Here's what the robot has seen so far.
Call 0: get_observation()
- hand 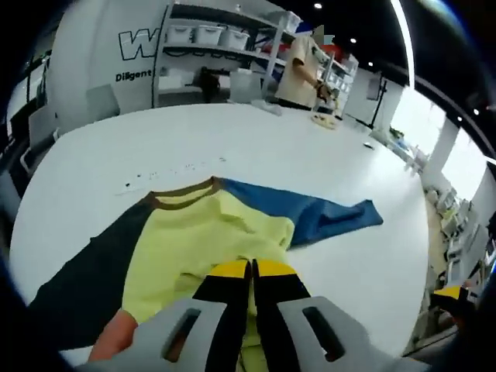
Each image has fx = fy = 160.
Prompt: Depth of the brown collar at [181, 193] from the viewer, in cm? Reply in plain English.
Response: The camera is 27.5 centimetres from the brown collar at [181, 193].

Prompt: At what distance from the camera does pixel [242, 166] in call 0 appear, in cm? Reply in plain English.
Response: 38.5 centimetres or so.

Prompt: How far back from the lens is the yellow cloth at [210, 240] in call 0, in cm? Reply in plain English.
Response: The camera is 20.9 centimetres from the yellow cloth at [210, 240] in call 0.

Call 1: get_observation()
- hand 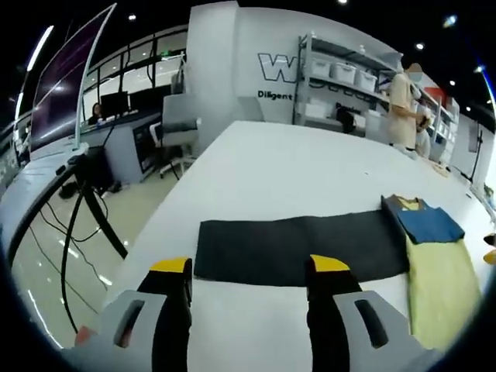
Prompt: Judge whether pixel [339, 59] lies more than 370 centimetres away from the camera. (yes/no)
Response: no

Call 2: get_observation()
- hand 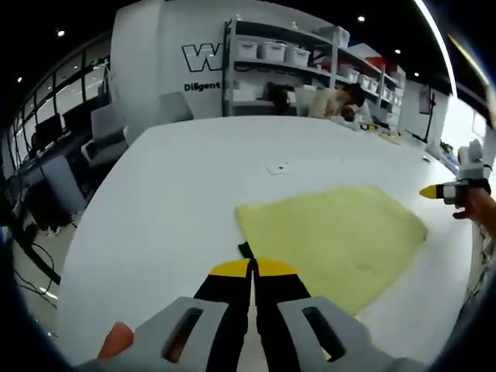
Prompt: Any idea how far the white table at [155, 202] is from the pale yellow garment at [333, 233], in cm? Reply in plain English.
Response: About 31.5 centimetres apart.

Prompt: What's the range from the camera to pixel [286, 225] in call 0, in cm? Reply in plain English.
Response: Roughly 23.4 centimetres from the viewpoint.

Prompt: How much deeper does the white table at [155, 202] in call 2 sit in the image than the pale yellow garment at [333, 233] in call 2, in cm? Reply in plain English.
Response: Close to 5.1 centimetres.

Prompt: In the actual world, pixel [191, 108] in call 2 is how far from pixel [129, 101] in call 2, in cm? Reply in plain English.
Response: Estimated: 94.4 centimetres.

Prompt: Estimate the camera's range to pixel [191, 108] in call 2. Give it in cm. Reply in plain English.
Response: 211.7 centimetres or so.

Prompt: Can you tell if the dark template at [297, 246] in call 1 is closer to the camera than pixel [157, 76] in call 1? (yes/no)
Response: yes

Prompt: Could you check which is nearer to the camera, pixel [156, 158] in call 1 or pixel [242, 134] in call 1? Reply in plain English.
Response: I'd say pixel [242, 134] in call 1.

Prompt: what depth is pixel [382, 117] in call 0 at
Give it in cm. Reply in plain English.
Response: Looks like 333.1 centimetres.

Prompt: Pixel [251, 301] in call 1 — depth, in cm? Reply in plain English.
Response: 13.3 centimetres.

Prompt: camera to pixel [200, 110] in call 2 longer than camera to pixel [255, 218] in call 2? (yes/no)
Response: yes

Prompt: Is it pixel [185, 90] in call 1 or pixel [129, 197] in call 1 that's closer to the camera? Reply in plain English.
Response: Going with pixel [129, 197] in call 1.

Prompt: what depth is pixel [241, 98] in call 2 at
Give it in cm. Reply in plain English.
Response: That's 173.3 centimetres.

